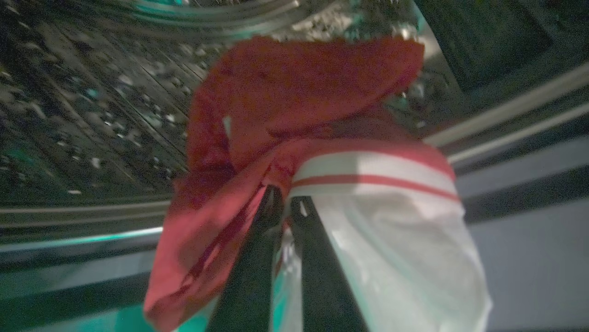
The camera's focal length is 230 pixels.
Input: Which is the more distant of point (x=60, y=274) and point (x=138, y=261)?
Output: point (x=138, y=261)
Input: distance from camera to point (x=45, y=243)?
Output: 4.0 inches
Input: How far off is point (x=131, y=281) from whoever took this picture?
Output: 4.6 inches
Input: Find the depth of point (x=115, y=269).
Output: 4.5 inches
